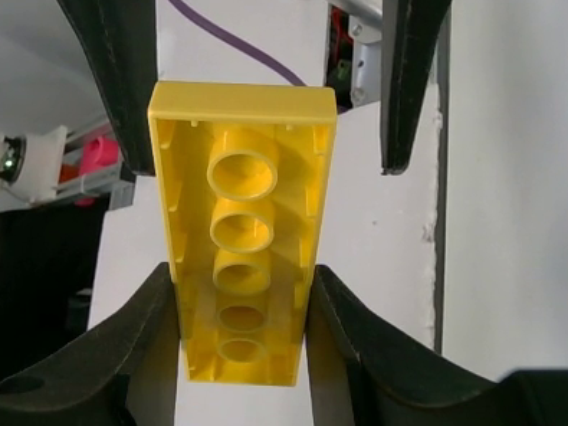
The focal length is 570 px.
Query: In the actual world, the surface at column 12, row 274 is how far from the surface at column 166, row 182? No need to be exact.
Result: roughly 106 centimetres
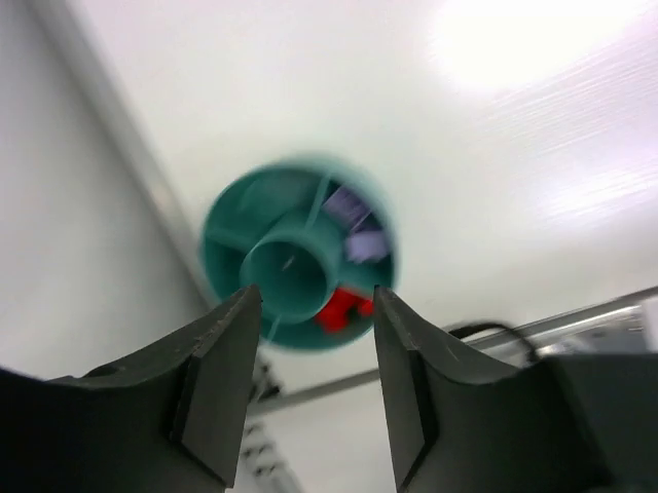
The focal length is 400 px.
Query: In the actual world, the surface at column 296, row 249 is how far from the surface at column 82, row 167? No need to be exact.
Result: roughly 25 centimetres
